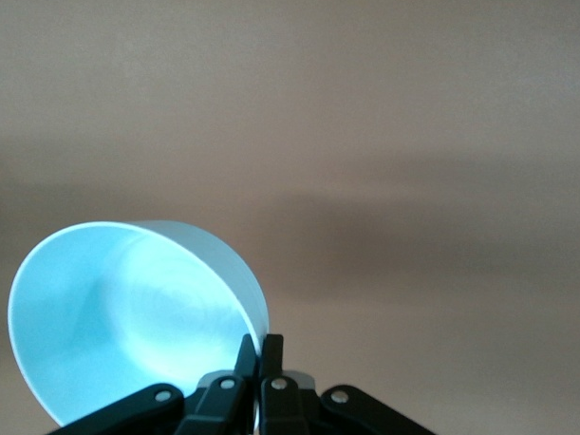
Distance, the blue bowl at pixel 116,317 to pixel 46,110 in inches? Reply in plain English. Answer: My estimate is 12.0 in.
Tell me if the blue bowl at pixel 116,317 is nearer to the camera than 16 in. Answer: yes
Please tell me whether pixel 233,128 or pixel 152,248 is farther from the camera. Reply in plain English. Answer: Pixel 233,128 sits farther back.
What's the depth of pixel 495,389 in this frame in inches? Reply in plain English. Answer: Close to 17.6 in.
